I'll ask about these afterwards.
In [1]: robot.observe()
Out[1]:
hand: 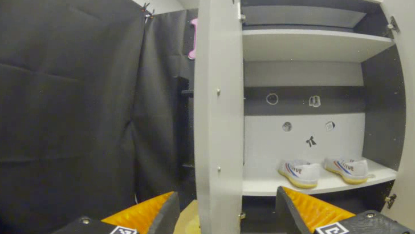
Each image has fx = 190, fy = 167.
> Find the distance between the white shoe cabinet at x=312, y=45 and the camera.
45.6 cm.
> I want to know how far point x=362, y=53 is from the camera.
I'd say 43.9 cm.
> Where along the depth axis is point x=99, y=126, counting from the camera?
Roughly 87.5 cm from the viewpoint.
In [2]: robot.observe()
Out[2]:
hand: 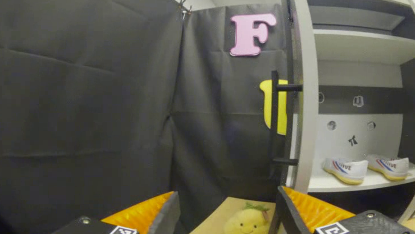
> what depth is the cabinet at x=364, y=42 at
34.8 cm, roughly.
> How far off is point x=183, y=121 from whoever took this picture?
I'd estimate 113.7 cm.
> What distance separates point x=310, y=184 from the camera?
I'd say 43.7 cm.
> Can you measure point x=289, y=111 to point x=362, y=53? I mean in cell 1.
39.1 cm or so.
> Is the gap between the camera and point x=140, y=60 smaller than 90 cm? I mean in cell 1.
no
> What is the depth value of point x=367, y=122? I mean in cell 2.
The camera is 53.3 cm from point x=367, y=122.
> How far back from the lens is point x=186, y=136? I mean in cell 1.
108.0 cm.
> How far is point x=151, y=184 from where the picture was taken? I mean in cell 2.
Approximately 101.9 cm.
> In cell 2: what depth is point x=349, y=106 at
Estimated at 56.4 cm.
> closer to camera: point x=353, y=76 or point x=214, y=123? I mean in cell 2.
The nearer one is point x=353, y=76.
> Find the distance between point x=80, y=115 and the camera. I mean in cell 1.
76.7 cm, roughly.
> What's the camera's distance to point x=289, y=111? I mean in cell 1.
It's about 66.0 cm away.
